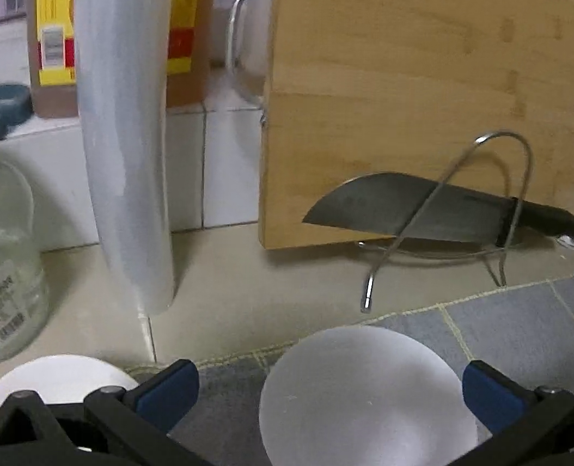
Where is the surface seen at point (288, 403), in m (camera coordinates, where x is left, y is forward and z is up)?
(0.000, 0.195, -0.087)

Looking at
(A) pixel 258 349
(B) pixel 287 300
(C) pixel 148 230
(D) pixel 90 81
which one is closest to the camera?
(D) pixel 90 81

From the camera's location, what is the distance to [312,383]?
20.9 cm

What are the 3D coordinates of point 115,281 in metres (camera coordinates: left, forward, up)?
(0.114, 0.252, -0.030)

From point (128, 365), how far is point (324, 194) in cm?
16.6

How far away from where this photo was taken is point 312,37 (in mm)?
212

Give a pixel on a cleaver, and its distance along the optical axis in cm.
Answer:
(458,215), 28.6 cm

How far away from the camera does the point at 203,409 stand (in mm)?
221

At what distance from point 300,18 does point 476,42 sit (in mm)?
131

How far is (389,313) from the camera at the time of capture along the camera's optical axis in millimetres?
299

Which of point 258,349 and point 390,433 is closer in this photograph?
point 390,433

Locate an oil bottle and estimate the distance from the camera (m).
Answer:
[53, 22], 0.208 m

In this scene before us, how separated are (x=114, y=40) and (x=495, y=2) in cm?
25.3

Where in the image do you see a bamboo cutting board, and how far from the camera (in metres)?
(434,92), 0.249 metres

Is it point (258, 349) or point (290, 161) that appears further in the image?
point (258, 349)

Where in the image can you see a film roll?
(126, 119)

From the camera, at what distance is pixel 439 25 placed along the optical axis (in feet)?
0.758

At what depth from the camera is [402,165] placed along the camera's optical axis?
0.261m

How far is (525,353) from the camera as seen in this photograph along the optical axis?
0.280 meters

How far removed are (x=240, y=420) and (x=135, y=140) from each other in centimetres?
16.5

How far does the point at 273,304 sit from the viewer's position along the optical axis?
0.295 metres
